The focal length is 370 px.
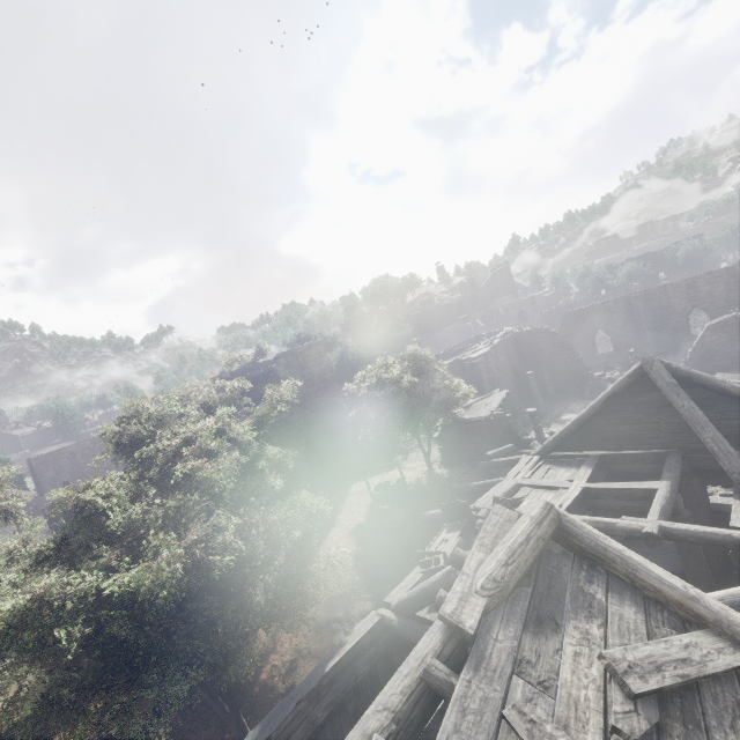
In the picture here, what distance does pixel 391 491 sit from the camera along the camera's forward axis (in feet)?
63.4

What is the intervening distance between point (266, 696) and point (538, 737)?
10.6 meters

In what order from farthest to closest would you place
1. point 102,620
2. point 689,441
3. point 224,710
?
point 689,441 → point 224,710 → point 102,620

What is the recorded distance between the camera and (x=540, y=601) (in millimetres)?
4312

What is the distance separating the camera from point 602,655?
364 centimetres

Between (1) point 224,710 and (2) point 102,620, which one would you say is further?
(1) point 224,710

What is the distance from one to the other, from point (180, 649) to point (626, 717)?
7982 mm

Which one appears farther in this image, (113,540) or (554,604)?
(113,540)

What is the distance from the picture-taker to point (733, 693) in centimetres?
366

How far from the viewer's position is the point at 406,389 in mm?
20328

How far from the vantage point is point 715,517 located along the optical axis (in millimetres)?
11883

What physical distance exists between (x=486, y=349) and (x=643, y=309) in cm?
1839

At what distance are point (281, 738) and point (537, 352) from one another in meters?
36.7

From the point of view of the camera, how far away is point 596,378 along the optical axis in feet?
112

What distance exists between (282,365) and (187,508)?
1664 cm

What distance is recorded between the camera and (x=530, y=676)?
352 centimetres

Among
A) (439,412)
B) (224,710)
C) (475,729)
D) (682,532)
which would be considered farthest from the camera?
(439,412)

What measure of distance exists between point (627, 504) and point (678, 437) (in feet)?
10.00

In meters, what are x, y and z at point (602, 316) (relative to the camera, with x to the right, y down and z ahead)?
(25.86, -5.97, 41.06)

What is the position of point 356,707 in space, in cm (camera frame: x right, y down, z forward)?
(-29, 735, 807)

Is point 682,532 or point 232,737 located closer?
point 682,532

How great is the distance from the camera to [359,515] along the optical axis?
19172mm

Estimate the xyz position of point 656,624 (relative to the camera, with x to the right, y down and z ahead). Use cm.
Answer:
(329, 293, 425)
